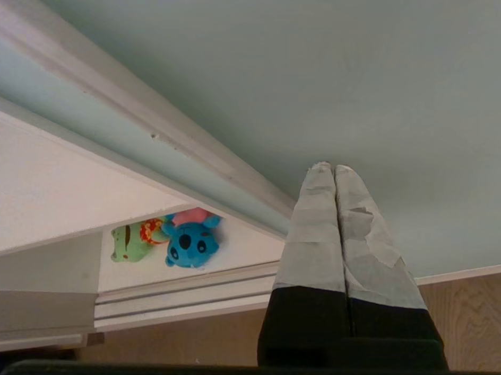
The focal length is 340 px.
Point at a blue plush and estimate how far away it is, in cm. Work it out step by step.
Position in the image: (193, 245)
Edge pixels: (169, 244), (217, 244)
Span in the image = 217 - 169 = 48 px
Real span ≈ 12.0 cm
Depth = focal length × real span / span in the image = 340 × 12.0 / 48 = 85.0 cm
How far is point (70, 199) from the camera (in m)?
0.47
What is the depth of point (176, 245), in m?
0.85
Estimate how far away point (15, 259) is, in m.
0.80
